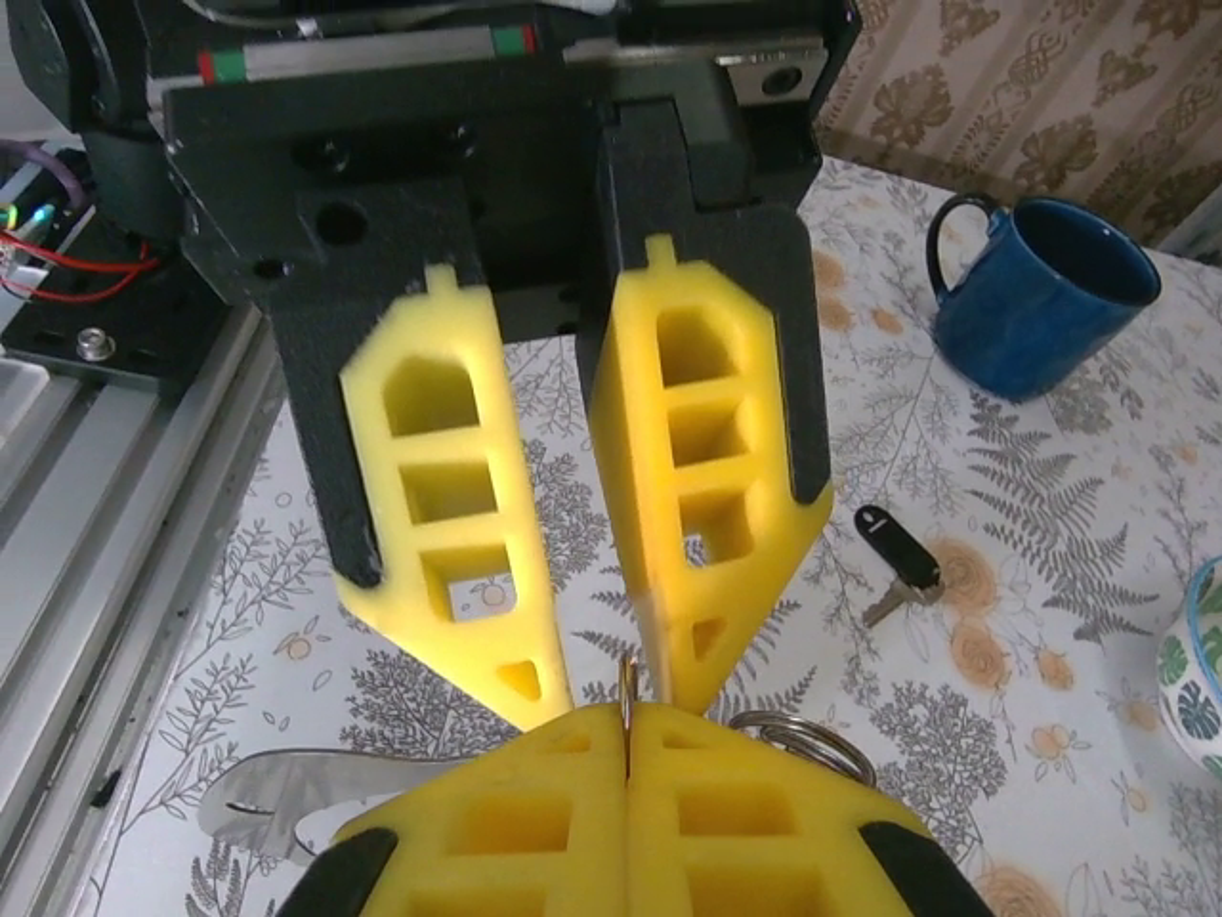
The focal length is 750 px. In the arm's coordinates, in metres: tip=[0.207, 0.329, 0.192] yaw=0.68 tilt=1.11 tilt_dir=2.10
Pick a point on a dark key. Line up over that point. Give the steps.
Dark key: at (898, 549)
Where the gripper would land: (464, 909)
Offset right in the image ≈ 0.186 m
Offset up in the image ≈ 0.148 m
Image right, in the arm's axes = (cos(yaw), sin(yaw)) = (cos(0.68), sin(0.68)) = (0.778, 0.629)
Image up, in the arm's axes = (-sin(yaw), cos(yaw)) = (-0.629, 0.778)
Move = offset right * image right + offset up * image up = 0.186 * (0.778, 0.629) + 0.148 * (-0.629, 0.778) = (0.052, 0.232) m
New position = tip + move = (0.207, 0.329) + (0.052, 0.232) = (0.259, 0.561) m
Length of the move = sqrt(0.052^2 + 0.232^2) = 0.238 m
Lined up already (within 0.02 m)? 0.238 >= 0.02, so no
